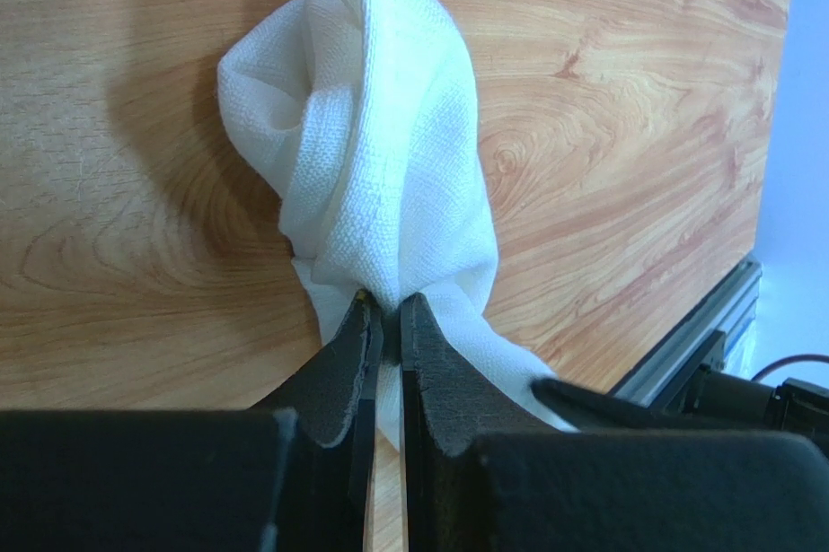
Looking through the camera, the napkin at <391, 135> is about 126 millimeters away.
